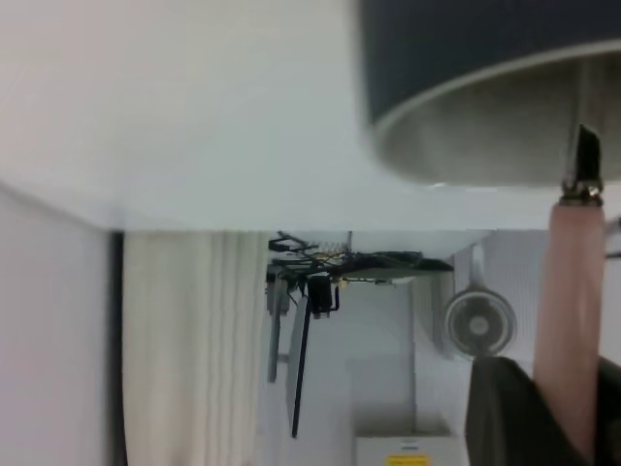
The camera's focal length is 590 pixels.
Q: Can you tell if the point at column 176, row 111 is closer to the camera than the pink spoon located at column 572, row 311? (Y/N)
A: N
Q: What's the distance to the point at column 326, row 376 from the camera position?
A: 283.1 cm
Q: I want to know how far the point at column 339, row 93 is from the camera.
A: 29.1 cm
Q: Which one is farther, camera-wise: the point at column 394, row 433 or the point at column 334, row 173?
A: The point at column 394, row 433
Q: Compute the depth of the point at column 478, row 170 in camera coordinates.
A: 13.8 cm
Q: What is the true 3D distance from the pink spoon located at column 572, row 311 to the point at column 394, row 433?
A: 285.7 cm
